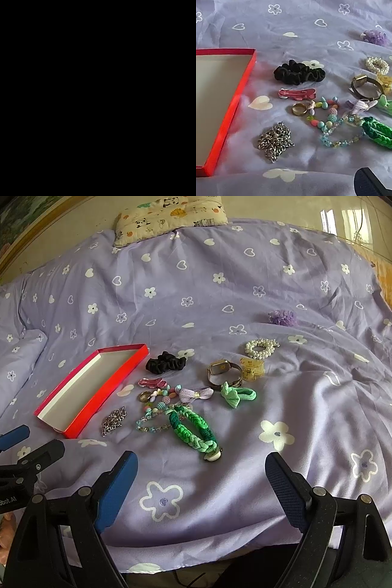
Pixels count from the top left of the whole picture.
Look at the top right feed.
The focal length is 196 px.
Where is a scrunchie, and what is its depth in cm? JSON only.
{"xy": [299, 73], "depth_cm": 32.3}
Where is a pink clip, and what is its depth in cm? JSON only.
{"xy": [297, 94], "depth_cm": 30.2}
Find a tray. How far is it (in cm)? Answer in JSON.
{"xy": [232, 108], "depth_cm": 26.9}
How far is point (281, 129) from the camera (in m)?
0.25
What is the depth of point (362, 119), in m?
0.26
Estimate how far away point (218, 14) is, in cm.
51.6
